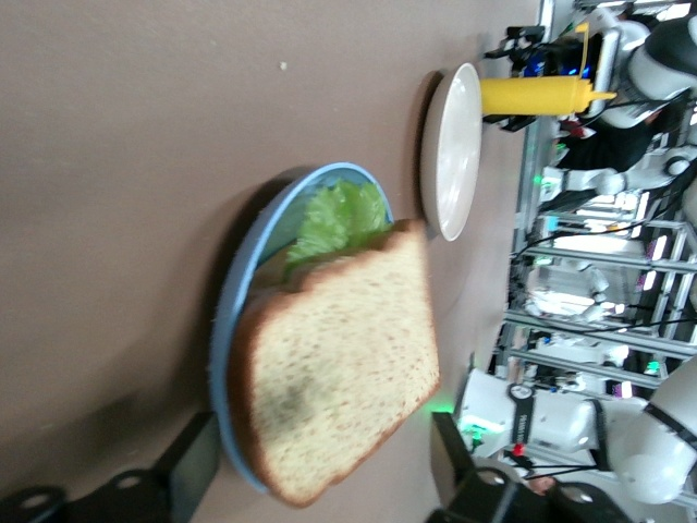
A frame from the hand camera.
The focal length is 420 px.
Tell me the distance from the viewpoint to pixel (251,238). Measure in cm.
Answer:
19.4 cm.
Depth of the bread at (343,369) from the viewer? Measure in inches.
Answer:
8.5 in.
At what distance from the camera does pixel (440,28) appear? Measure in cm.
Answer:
44.4 cm.
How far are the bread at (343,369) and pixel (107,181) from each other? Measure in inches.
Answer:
5.3 in.
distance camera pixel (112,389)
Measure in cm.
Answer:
16.3 cm.
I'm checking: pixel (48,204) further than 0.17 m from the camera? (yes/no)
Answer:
No.
